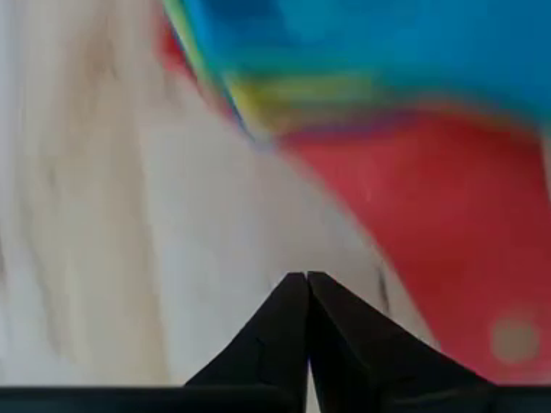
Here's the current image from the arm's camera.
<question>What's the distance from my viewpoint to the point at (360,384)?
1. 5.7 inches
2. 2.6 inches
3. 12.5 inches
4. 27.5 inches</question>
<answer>2.</answer>
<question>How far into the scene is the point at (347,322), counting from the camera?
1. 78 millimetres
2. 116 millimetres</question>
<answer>1.</answer>
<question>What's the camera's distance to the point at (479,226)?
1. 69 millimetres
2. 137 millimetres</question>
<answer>2.</answer>
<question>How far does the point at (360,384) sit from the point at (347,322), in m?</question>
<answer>0.014 metres</answer>
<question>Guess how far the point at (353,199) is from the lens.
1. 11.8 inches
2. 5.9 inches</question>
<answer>2.</answer>
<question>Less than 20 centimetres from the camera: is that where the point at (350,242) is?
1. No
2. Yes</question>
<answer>2.</answer>
